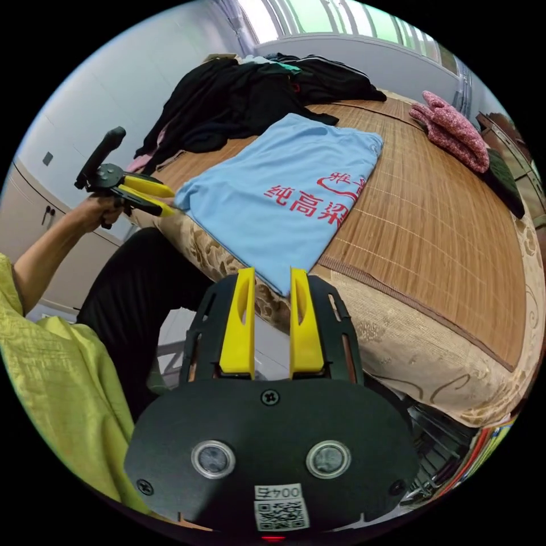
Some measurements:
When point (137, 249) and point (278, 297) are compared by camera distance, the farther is point (137, 249).
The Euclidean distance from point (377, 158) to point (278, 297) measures 44.5 centimetres.
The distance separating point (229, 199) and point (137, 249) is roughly 30.6 centimetres.
